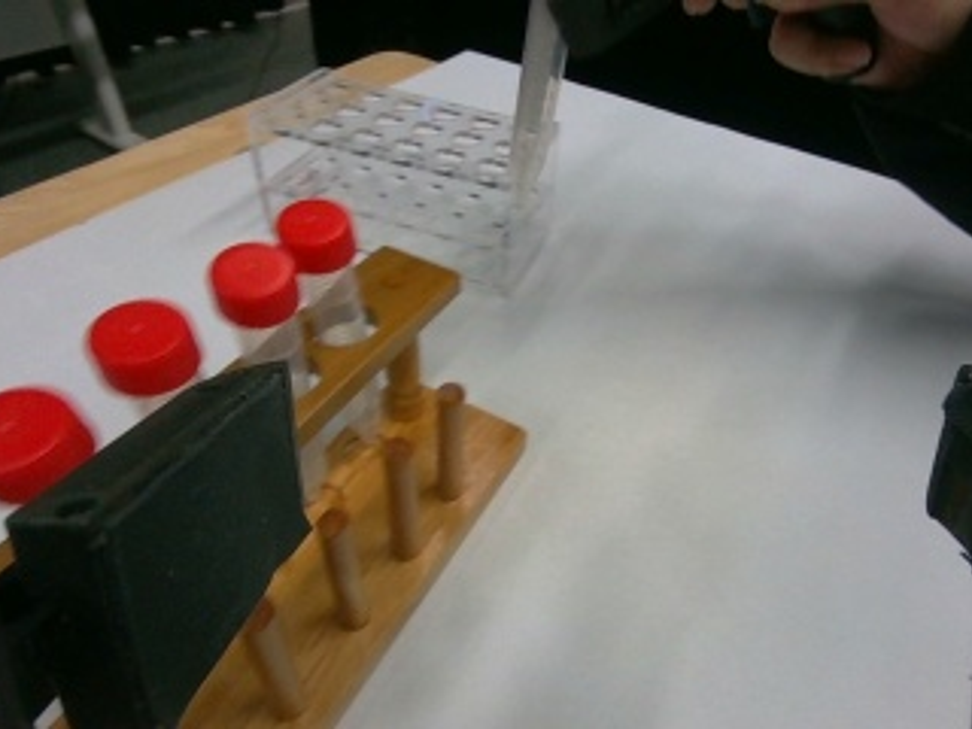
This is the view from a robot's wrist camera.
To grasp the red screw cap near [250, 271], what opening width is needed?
Maybe 0.7 inches.
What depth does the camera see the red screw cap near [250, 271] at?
Depth: 6.3 inches.
